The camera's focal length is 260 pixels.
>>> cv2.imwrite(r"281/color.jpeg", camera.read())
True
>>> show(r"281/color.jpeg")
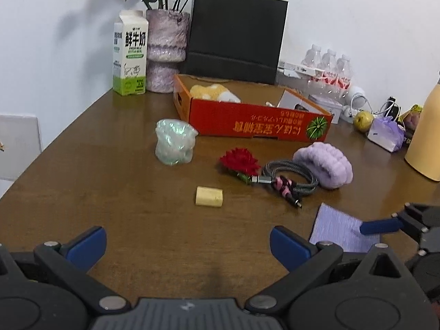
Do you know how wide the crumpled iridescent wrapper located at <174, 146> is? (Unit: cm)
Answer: 5.4 centimetres
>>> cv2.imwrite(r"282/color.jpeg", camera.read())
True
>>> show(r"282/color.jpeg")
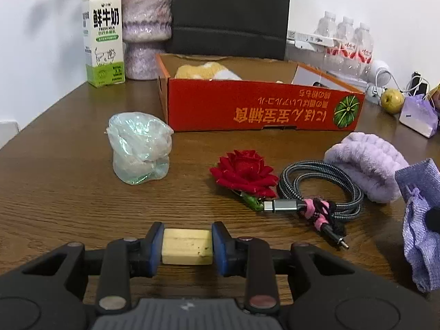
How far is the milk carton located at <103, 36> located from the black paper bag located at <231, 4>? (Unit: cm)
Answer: 28.0 centimetres
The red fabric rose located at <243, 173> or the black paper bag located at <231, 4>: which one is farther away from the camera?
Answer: the black paper bag
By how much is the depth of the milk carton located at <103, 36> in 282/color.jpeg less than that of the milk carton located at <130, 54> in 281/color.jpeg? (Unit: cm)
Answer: 14.0 centimetres
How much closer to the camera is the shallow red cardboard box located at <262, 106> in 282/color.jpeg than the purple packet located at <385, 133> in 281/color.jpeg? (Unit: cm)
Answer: 25.2 centimetres
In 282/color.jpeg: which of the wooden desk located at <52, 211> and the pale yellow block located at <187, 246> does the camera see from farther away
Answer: the wooden desk
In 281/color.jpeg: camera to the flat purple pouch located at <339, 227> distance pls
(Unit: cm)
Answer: 27.5 centimetres
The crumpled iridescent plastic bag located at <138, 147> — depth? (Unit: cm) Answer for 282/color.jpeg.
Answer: 21.4 centimetres
